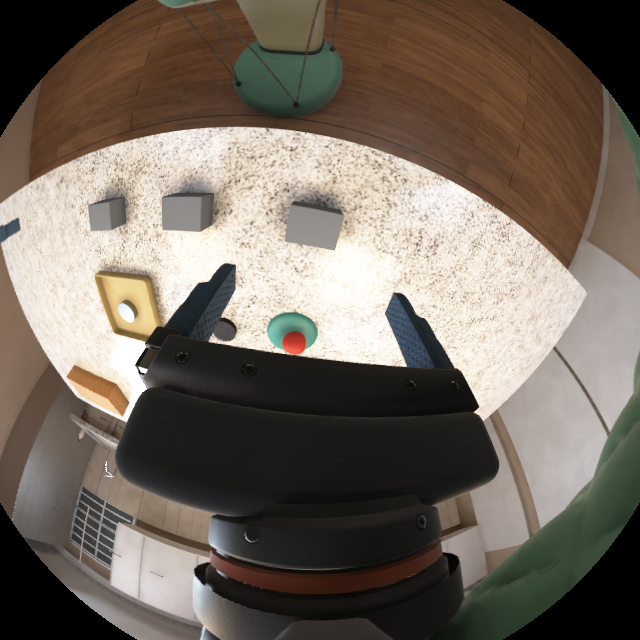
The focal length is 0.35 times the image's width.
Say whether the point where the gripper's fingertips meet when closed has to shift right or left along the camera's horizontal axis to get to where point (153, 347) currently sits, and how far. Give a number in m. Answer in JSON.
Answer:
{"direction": "left", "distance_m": 0.059}

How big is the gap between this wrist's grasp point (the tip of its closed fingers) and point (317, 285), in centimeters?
27.9

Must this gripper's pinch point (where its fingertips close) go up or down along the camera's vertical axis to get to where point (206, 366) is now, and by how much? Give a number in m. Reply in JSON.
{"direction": "down", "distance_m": 0.034}

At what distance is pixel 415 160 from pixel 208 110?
122.0 cm

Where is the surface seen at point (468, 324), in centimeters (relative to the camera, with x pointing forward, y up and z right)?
(49.7, -1.2, 39.3)

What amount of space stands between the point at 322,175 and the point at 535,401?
297.3 centimetres

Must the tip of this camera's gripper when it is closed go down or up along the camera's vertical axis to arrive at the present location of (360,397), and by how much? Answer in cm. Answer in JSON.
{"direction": "down", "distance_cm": 4.3}

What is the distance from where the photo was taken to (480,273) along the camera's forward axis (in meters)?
0.407

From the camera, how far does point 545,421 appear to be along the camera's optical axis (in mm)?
1321

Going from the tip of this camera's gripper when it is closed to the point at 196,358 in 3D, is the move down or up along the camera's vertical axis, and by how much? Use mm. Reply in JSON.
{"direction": "down", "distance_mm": 32}

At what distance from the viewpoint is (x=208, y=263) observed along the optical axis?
15.24 inches

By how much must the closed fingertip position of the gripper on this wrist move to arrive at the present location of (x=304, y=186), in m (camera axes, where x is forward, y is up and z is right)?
(0.162, 0.194, -0.022)

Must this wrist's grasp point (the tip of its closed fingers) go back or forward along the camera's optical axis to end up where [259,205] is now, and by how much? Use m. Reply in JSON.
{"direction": "forward", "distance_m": 0.178}

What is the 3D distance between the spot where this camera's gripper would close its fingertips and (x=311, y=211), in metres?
0.198

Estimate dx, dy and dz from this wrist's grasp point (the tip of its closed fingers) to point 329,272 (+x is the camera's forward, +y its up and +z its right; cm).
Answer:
(25.9, 6.8, 2.1)

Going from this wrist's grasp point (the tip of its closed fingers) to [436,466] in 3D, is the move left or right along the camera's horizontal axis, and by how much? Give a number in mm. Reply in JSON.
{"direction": "right", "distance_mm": 33}

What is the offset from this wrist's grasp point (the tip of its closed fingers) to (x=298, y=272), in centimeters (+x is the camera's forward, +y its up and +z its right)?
(25.7, 6.8, -3.7)

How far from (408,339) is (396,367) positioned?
6.0 centimetres

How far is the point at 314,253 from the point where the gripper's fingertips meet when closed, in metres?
0.255

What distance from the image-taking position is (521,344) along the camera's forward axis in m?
0.565
